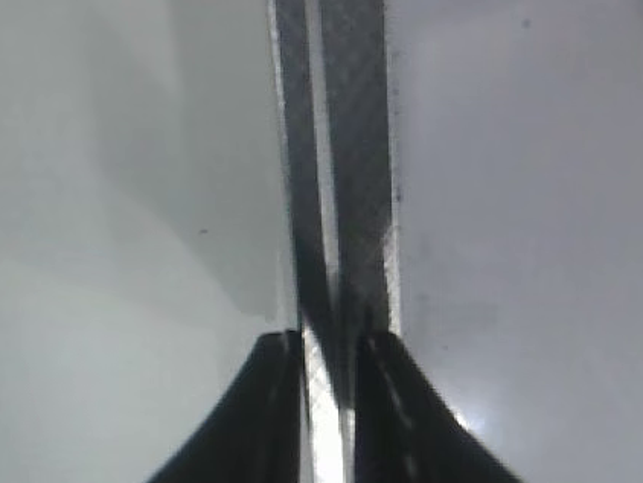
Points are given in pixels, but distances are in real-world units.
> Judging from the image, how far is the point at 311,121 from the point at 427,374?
2 in or so.
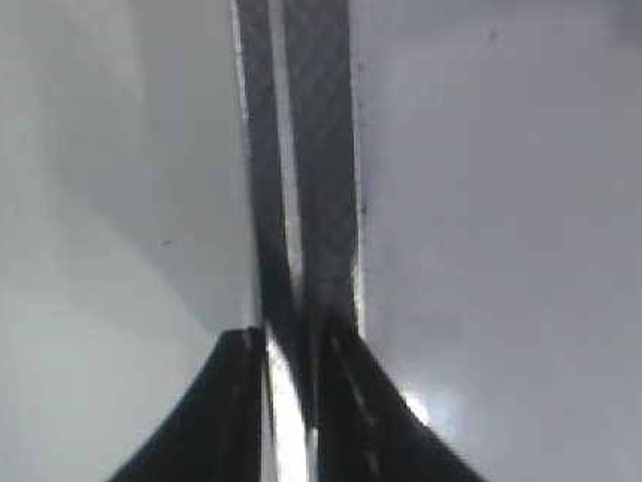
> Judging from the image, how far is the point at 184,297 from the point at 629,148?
3 in or so.
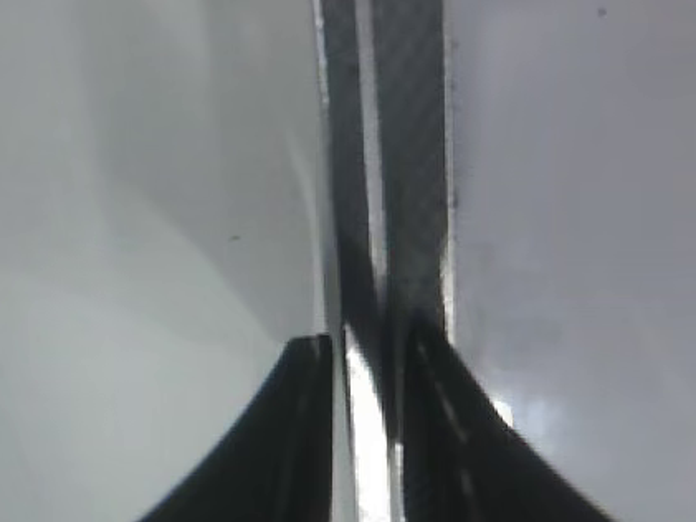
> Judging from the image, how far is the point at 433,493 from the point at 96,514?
3 in or so.
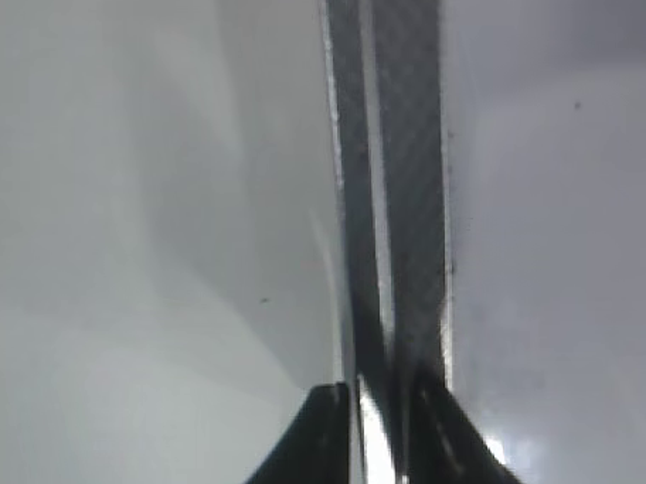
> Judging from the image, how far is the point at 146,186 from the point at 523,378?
3 in or so.
